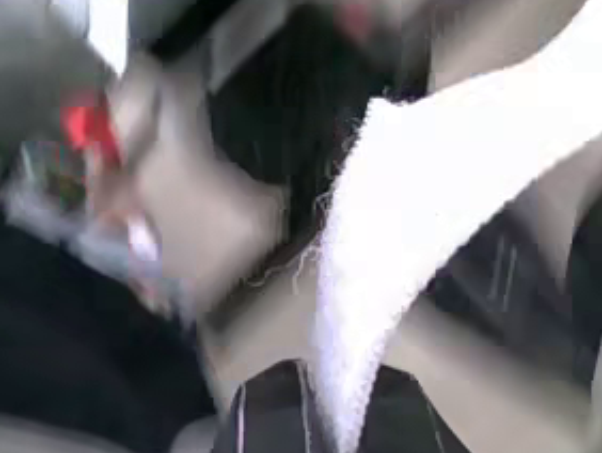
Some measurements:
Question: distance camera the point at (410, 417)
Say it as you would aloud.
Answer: Eight centimetres.

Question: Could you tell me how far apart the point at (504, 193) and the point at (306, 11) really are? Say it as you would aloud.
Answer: Thirteen centimetres.

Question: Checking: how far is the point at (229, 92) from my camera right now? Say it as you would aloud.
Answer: Twenty centimetres.

